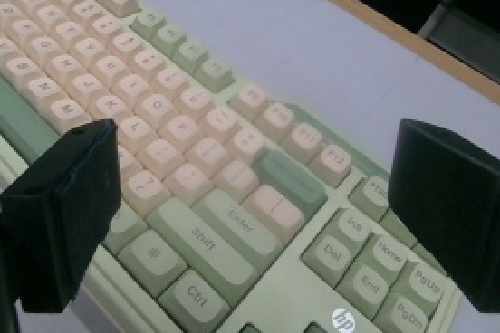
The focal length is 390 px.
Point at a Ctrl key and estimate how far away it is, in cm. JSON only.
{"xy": [191, 299], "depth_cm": 14.5}
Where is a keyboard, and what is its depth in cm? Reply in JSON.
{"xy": [259, 254], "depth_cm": 16.3}
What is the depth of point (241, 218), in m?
0.173
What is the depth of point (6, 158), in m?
0.173
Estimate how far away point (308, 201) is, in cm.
18.5
